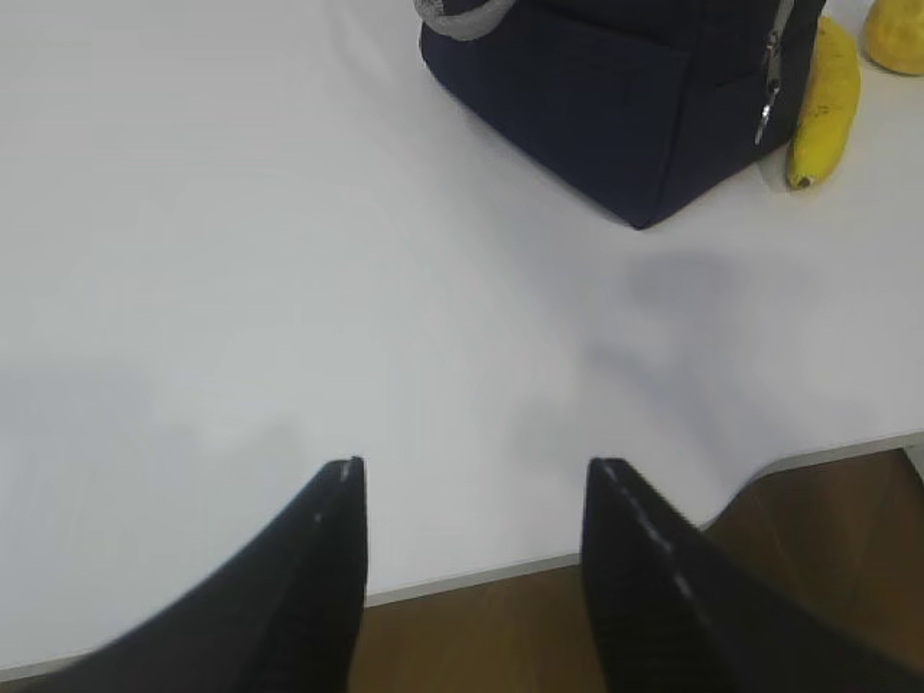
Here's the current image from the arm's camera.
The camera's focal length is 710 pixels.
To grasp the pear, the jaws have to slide right.
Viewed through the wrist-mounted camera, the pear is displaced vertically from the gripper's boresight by 8.2 centimeters up.
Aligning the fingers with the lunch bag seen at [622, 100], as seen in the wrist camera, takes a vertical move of 5.5 centimeters up.
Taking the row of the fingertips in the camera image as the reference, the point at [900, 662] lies below it.
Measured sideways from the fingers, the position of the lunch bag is 6.6 centimeters right.
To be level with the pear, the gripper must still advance 34.2 centimeters.
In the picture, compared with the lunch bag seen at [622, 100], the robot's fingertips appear lower.
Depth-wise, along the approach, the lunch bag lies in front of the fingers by 22.4 centimeters.
